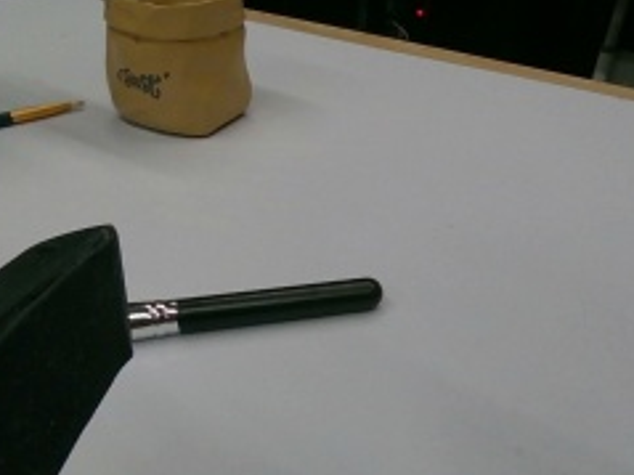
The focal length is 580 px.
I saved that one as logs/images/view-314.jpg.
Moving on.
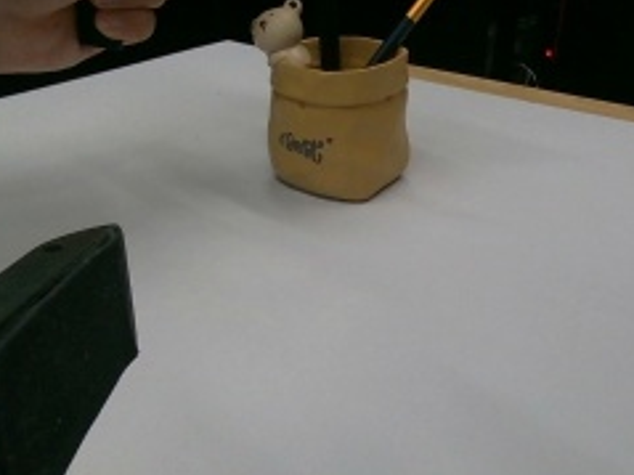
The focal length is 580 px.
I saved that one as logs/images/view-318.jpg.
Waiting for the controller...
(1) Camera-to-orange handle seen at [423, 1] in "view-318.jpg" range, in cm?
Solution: 31.3 centimeters.
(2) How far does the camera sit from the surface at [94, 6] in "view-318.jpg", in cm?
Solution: 28.9 centimeters.
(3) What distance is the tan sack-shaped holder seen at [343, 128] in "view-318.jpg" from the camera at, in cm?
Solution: 30.7 centimeters.
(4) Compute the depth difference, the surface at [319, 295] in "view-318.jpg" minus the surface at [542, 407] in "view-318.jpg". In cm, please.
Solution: 6.4 centimeters.
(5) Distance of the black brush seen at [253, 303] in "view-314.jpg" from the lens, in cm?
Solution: 20.9 centimeters.
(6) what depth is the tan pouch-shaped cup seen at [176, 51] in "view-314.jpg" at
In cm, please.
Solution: 31.3 centimeters.
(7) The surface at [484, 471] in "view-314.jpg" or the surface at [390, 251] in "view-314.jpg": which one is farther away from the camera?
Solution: The surface at [390, 251] in "view-314.jpg".
